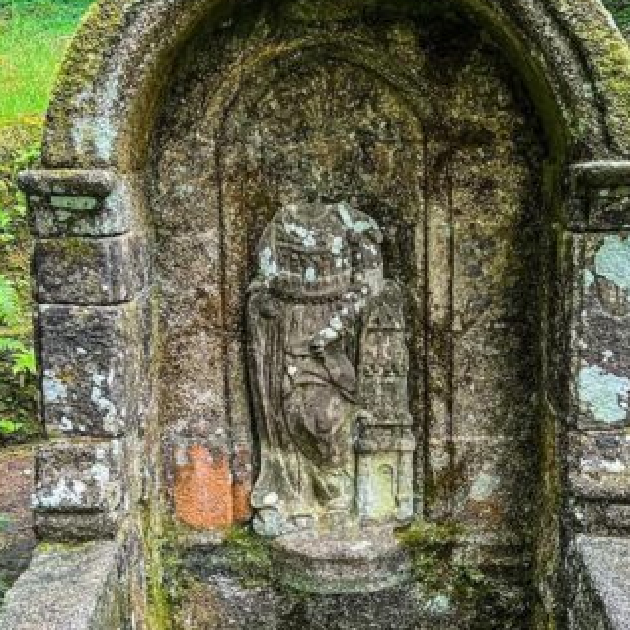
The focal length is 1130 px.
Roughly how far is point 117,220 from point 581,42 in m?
1.64

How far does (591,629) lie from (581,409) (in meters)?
0.77

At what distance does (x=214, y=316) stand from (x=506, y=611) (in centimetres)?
169

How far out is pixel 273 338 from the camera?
176 inches

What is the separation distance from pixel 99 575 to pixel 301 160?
180 centimetres

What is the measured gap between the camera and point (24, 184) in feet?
12.5

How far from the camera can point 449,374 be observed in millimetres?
4502

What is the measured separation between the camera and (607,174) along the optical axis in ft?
12.3

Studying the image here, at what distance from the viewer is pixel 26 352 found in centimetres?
697

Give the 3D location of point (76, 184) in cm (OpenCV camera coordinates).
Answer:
(-78, -42, 377)

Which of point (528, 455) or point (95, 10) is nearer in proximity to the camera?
point (95, 10)

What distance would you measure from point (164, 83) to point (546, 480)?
207cm

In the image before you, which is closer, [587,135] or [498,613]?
[587,135]

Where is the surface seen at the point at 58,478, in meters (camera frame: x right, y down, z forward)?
(-0.89, 0.57, 3.88)

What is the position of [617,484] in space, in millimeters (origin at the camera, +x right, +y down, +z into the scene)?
(1055, 592, 3903)

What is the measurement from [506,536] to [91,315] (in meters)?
1.91

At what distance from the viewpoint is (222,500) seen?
4571 mm

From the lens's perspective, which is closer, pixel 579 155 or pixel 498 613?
pixel 579 155

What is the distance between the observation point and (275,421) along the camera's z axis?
451 centimetres

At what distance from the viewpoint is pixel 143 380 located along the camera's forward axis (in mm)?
4219

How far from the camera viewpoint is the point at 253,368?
14.7ft
